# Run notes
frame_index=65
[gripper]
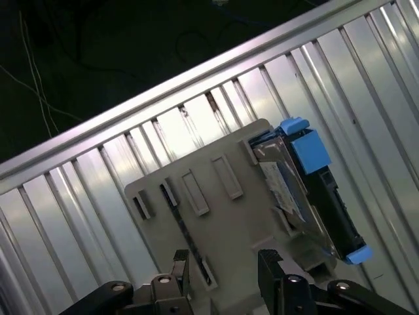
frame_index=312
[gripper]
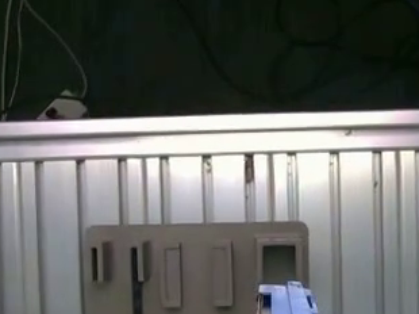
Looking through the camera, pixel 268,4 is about 133.7 cm away.
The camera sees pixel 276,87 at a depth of 132.3 cm.
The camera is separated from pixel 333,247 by 48.5 cm.
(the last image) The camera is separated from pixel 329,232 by 48.6 cm.
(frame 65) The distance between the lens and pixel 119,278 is 32.9 cm.
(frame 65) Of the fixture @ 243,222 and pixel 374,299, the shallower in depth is pixel 374,299.
